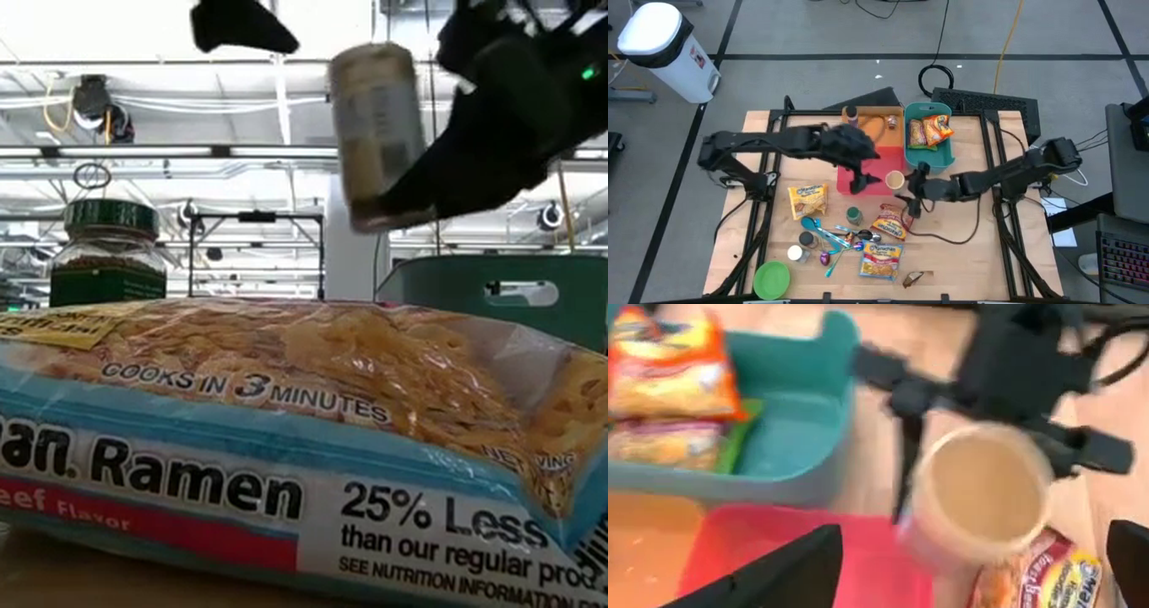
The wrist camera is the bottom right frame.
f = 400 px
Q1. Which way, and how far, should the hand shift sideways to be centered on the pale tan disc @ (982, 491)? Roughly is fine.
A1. Right 1 cm.

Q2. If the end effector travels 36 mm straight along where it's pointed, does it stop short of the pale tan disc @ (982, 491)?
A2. Yes.

